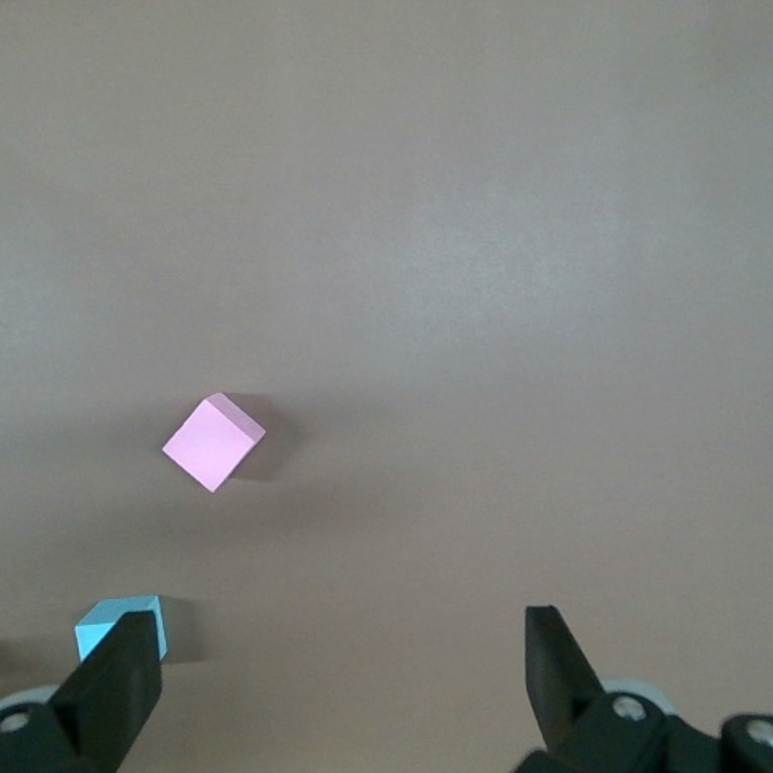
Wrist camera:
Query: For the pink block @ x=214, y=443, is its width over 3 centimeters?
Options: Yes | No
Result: Yes
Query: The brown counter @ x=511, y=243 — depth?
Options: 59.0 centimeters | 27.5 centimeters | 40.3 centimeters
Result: 59.0 centimeters
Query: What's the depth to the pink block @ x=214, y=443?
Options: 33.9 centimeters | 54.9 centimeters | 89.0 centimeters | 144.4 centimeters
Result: 54.9 centimeters
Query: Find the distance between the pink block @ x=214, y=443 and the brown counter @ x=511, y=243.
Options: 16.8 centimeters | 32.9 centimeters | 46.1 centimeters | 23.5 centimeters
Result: 32.9 centimeters
